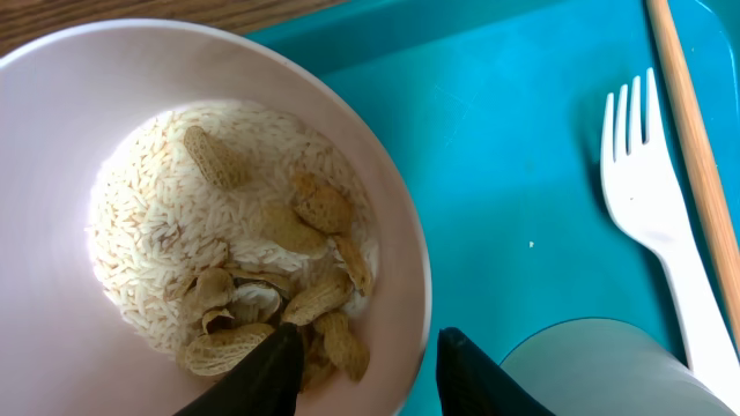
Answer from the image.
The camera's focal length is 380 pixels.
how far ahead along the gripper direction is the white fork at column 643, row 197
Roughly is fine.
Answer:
about 4 centimeters
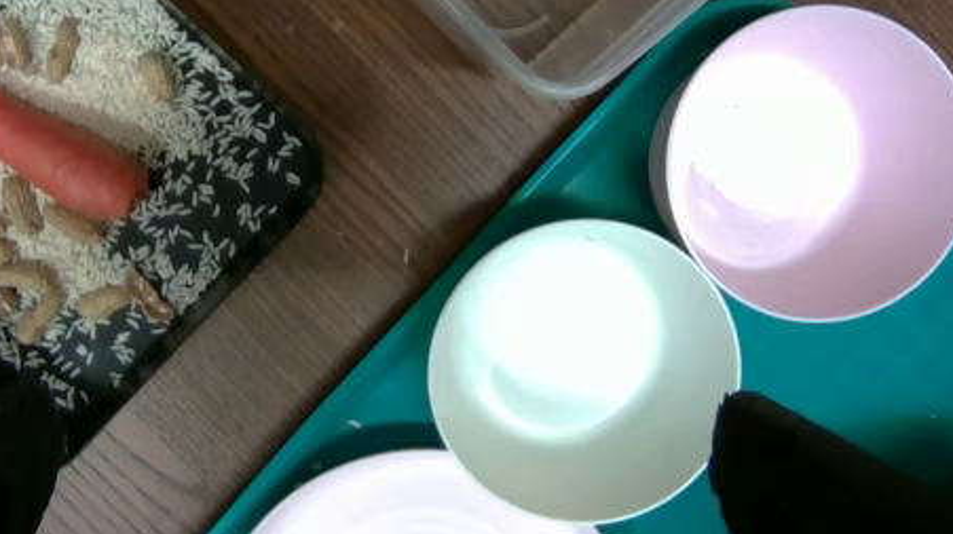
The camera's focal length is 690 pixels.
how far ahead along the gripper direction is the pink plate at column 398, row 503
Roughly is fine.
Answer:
about 14 centimeters
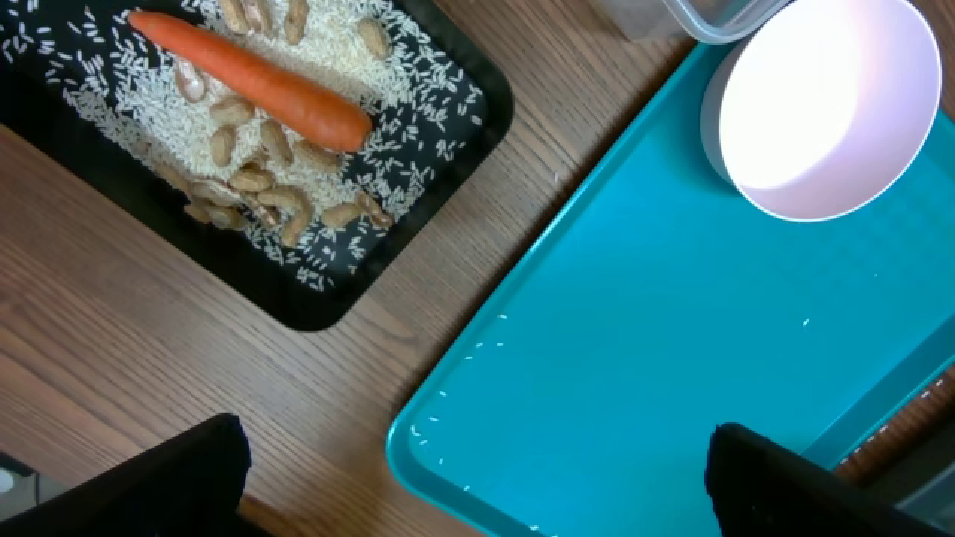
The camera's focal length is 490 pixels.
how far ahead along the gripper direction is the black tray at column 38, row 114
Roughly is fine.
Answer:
about 20 centimeters
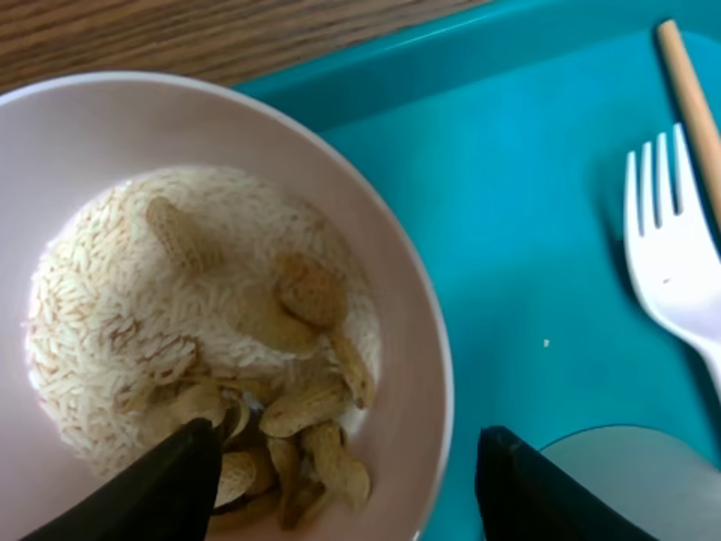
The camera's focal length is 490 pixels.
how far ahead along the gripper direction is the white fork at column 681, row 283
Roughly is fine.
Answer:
about 4 centimeters
